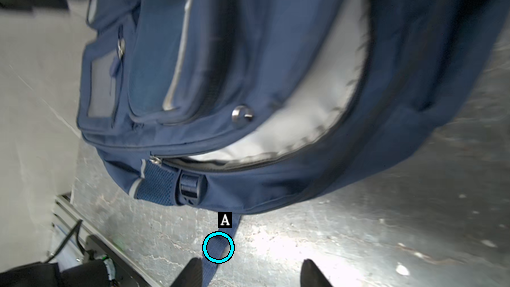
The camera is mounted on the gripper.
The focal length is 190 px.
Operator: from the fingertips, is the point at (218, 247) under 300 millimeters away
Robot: Yes.
